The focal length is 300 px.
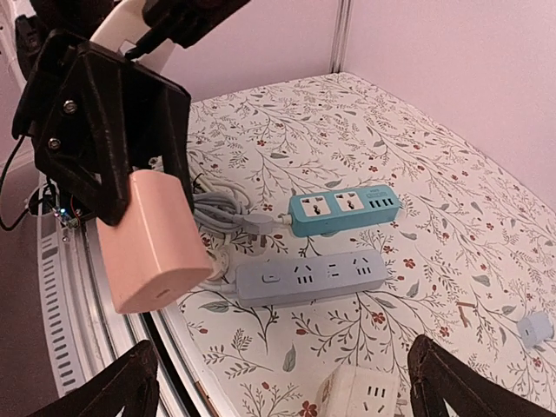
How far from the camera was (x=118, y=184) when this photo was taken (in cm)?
9.5

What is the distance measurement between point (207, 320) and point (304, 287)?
0.11 m

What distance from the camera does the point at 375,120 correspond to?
0.64m

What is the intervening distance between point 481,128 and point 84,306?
0.82 metres

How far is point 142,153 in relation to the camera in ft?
0.51

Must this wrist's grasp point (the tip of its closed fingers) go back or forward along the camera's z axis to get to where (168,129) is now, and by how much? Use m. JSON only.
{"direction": "forward", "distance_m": 0.044}

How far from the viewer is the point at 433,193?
470 millimetres

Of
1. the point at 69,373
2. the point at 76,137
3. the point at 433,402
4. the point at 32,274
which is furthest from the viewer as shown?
the point at 32,274

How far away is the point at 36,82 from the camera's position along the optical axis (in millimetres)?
101

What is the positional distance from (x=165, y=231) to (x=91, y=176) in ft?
0.17

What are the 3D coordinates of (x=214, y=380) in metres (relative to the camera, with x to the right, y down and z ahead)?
(-0.065, 0.173, 0.255)

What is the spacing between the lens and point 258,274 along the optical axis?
0.32 metres

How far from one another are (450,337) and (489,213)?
0.28m

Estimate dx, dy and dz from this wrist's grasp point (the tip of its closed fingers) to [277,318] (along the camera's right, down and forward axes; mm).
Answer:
(-3, 69, 214)

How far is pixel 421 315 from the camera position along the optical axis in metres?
0.31

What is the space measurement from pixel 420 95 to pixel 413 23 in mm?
194

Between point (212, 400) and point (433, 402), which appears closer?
point (433, 402)

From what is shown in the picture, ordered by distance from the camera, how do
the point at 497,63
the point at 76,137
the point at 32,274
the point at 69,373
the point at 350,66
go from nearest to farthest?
the point at 76,137 → the point at 69,373 → the point at 32,274 → the point at 497,63 → the point at 350,66

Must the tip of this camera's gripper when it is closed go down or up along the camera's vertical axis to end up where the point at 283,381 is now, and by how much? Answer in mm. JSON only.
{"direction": "down", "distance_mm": 121}

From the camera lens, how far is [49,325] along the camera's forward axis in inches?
10.30

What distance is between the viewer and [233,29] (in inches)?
24.63

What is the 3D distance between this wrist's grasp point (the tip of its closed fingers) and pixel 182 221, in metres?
0.06

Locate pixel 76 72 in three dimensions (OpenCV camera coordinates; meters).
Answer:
(-0.088, -0.058, 0.099)

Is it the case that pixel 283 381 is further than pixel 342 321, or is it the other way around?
pixel 342 321

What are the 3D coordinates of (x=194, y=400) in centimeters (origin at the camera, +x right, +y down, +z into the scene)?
(-8.6, 19.6, 24.6)

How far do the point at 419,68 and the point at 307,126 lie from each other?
36.6cm
